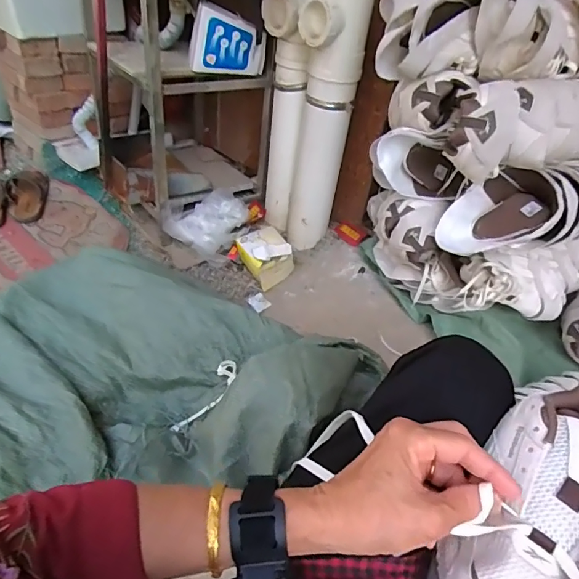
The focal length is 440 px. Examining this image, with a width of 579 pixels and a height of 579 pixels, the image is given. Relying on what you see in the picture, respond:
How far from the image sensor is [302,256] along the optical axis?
3.964 ft

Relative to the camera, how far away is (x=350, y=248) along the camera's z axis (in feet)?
3.866

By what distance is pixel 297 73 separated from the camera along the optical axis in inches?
40.03

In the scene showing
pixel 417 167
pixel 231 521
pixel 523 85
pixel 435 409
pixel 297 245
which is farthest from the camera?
pixel 297 245

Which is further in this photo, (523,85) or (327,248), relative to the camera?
(327,248)

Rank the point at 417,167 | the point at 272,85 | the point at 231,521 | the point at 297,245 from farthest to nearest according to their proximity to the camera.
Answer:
1. the point at 297,245
2. the point at 272,85
3. the point at 417,167
4. the point at 231,521

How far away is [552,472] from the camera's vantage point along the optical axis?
31.5cm

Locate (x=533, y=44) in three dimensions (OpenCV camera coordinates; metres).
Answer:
(0.390, -0.391, 0.710)

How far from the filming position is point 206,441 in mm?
656

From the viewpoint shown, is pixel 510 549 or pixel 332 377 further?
pixel 332 377

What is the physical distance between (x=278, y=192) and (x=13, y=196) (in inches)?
32.16

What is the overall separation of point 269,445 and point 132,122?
1.314m

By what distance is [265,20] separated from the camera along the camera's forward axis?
956mm

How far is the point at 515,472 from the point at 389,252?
2.483 ft

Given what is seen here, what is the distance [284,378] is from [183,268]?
0.644m

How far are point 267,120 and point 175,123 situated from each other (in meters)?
0.469

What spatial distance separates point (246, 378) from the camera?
64.7 cm

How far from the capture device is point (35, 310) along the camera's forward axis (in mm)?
831

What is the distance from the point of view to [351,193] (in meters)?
1.187

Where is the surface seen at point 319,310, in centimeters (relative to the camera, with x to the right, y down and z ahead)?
(7.2, 5.0, 105.4)

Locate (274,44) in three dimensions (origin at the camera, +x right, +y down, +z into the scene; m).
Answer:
(-0.036, -0.584, 1.060)

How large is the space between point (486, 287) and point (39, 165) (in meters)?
1.431

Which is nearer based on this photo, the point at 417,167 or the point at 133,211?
the point at 417,167
